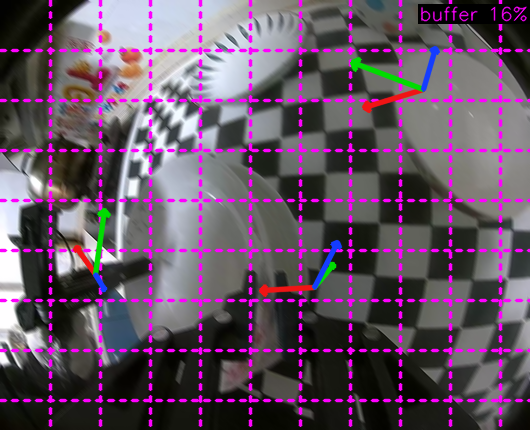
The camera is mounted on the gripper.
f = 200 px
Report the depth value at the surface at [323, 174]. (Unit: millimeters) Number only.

155

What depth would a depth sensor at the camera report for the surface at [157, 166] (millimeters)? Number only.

296

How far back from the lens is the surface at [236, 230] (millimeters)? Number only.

164

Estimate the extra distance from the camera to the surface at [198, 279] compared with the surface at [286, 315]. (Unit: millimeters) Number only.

105

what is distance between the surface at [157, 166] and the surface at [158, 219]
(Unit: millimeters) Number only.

148

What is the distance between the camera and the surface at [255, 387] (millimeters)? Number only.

175

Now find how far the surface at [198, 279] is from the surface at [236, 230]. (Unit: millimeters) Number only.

66

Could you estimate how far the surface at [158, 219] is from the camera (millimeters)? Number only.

198

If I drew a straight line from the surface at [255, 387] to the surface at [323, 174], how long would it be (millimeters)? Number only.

232

